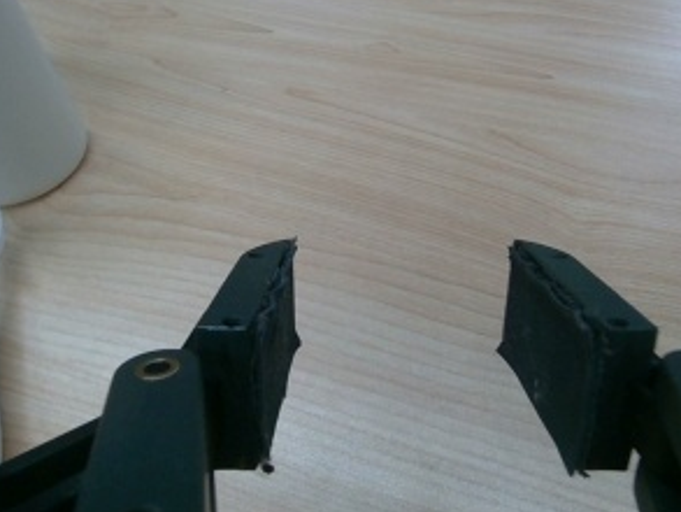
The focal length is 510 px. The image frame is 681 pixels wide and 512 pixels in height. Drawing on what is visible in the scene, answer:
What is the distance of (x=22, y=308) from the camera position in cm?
21.4

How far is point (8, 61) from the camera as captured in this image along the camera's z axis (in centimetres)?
20.6

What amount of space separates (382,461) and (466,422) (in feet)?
0.106

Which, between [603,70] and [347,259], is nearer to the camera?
[347,259]

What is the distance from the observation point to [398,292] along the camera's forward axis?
20.8 cm

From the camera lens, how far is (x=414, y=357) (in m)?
0.191

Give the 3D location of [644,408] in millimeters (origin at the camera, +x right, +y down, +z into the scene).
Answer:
(43, 22, 70)

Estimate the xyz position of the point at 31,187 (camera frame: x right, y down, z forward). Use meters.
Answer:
(-0.145, -0.032, 0.242)

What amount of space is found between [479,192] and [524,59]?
0.376 feet

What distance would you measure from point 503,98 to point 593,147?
0.056 metres

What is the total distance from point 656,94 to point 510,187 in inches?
4.60

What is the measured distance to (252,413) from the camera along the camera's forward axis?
0.076m

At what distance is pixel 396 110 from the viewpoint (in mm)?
275

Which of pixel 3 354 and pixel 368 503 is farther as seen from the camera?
pixel 3 354

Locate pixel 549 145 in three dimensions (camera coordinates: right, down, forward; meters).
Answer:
(0.107, -0.057, 0.253)

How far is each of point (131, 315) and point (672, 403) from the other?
194mm

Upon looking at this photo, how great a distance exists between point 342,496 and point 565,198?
0.533 feet

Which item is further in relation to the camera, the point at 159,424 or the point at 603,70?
the point at 603,70

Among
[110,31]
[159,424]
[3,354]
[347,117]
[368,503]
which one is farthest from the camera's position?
[110,31]

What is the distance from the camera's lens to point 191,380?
0.066 meters

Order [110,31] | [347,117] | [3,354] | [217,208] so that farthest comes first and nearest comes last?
[110,31]
[347,117]
[217,208]
[3,354]

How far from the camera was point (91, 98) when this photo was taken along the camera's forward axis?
293 mm

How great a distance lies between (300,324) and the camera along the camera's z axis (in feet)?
0.663
